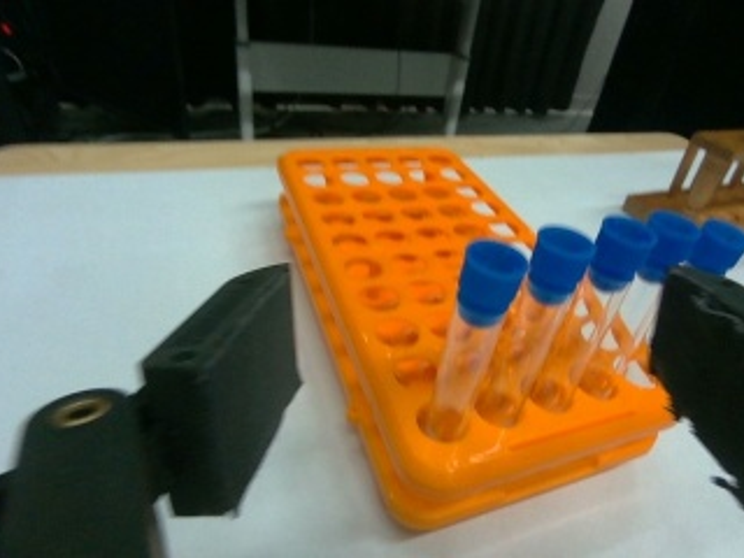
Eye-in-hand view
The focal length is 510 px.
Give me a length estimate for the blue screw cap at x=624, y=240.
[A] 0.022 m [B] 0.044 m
A

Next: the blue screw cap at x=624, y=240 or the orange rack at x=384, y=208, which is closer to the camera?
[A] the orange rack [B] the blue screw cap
B

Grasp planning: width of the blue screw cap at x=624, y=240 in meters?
0.014 m

